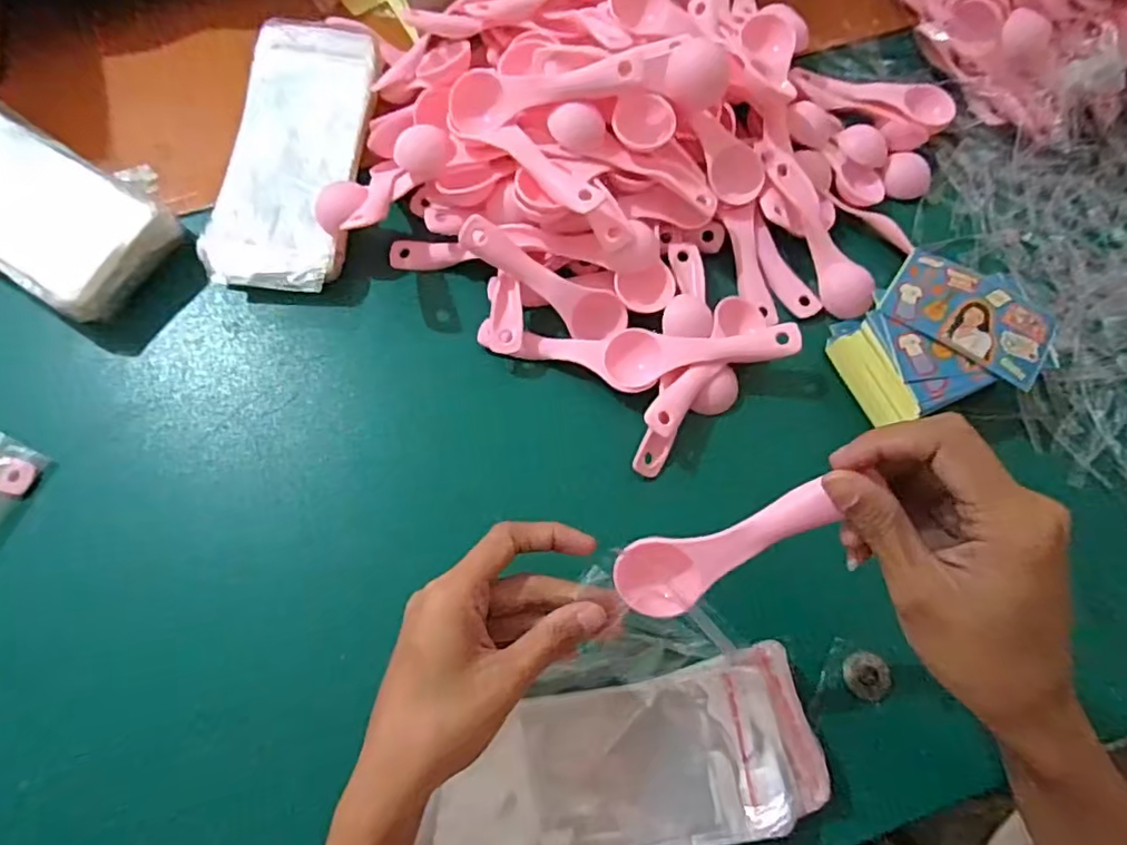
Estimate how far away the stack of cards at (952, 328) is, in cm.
39.1
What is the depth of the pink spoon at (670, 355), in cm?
39.2
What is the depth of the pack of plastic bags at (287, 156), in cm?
43.2
